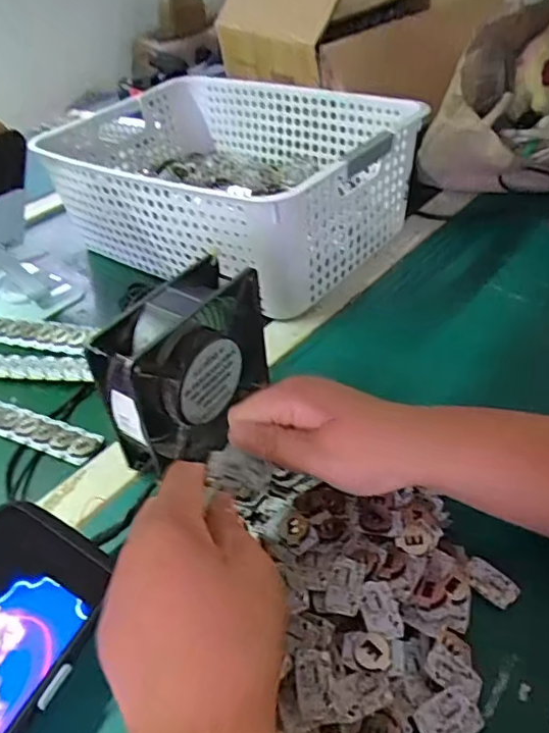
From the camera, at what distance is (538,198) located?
66.8 cm

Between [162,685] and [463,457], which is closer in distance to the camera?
[162,685]

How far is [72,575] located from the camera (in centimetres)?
31.2

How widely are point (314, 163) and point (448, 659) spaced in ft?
1.877

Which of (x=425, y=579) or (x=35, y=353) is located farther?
(x=35, y=353)

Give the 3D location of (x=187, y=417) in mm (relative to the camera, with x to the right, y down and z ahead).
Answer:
(-58, 34, 378)

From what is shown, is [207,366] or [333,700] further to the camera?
[207,366]

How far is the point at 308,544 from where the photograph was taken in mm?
315

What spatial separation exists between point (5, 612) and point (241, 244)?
320 mm

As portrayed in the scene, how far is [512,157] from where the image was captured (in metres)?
0.588

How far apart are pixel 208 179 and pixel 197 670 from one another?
580mm

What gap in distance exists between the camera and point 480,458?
0.301 meters

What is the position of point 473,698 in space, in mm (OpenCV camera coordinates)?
(98, 163, 280)

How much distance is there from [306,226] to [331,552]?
0.914ft

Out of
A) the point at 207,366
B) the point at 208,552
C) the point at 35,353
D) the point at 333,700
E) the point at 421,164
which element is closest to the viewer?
the point at 208,552

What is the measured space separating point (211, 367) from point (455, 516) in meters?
0.179

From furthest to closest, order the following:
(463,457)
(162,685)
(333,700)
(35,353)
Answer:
(35,353) > (463,457) > (333,700) > (162,685)

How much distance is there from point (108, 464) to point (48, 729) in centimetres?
17.7

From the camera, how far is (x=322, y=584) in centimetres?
30.1

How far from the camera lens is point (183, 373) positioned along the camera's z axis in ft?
1.180

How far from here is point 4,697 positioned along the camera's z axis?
27.3 cm

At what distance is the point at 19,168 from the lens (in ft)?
1.766

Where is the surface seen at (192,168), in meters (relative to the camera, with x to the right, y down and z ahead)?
(-0.104, -0.250, 0.724)
